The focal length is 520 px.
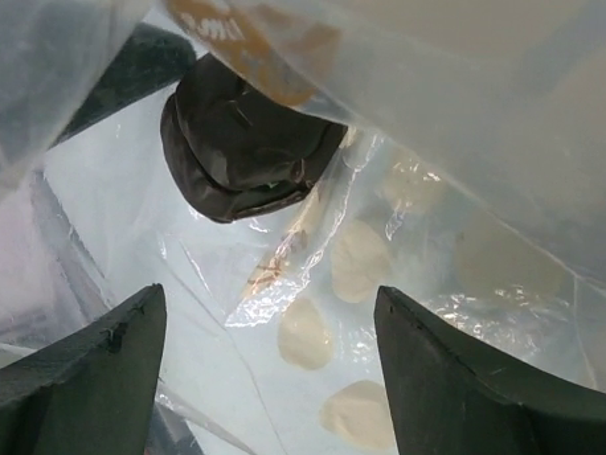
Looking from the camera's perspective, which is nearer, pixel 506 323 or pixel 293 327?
pixel 506 323

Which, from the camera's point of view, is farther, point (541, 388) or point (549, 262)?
point (549, 262)

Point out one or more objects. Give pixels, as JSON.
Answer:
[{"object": "dark fruit", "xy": [250, 144]}]

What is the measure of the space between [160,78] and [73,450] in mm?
147

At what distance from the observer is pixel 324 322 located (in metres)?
0.235

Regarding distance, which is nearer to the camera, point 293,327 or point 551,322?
point 551,322

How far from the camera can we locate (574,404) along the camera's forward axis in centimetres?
6.7

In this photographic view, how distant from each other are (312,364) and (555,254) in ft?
0.463

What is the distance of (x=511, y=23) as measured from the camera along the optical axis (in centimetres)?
13.1

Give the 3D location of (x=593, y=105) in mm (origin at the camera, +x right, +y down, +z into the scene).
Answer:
(67, -28, 122)

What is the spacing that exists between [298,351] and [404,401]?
0.146 meters

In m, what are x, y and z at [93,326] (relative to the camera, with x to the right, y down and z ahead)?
(-0.043, 0.020, 0.103)

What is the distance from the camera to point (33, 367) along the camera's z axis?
0.084 metres

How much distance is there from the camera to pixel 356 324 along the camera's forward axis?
219mm

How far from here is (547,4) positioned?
12.4 centimetres

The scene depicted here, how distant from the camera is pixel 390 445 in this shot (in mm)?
227

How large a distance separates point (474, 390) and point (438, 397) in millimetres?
18

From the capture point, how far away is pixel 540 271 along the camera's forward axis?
0.488ft
